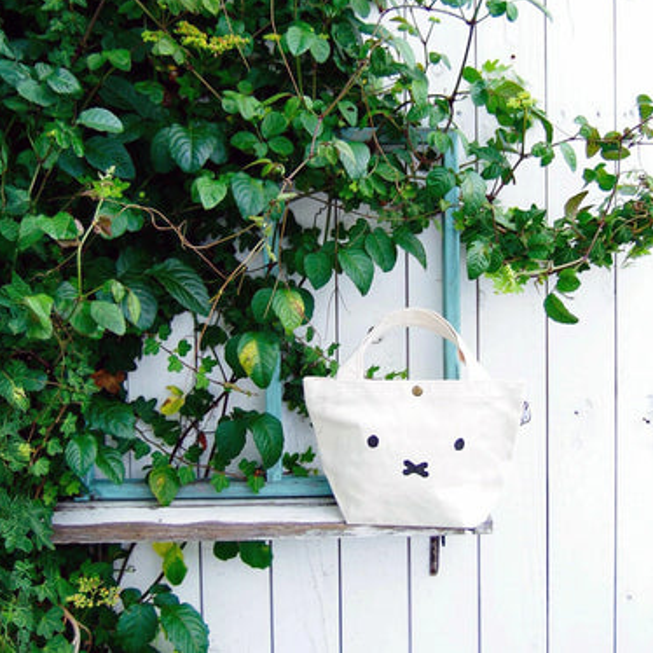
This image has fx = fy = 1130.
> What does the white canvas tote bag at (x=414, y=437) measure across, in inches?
11.4 inches
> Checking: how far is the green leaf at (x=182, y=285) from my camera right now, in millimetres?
1543 millimetres
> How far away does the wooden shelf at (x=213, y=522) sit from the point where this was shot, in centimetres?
156.4 centimetres
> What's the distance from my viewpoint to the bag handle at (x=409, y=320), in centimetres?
157.2 centimetres
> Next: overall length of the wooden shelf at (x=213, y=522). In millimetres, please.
605 millimetres
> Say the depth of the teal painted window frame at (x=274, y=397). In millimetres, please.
1639 millimetres
